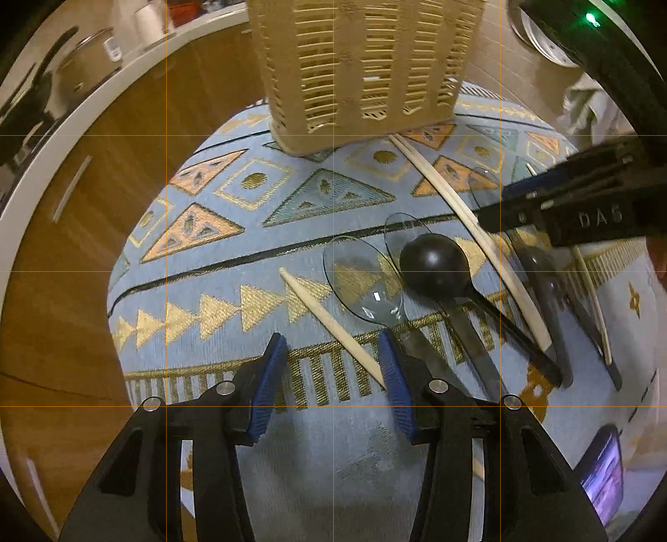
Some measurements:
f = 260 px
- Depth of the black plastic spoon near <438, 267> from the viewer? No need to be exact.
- Approximately 13 centimetres
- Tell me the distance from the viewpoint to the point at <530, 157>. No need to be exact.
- Approximately 19 centimetres
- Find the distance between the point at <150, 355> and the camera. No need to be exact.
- Approximately 13 centimetres
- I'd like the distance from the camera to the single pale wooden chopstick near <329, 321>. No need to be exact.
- Approximately 13 centimetres
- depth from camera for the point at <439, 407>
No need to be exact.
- Approximately 7 centimetres
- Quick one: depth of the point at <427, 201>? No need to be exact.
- Approximately 16 centimetres
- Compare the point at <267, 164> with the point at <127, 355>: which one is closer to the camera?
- The point at <127, 355>
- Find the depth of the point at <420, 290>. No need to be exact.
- Approximately 13 centimetres
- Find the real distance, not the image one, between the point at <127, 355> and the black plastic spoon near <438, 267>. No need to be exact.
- Approximately 20 centimetres
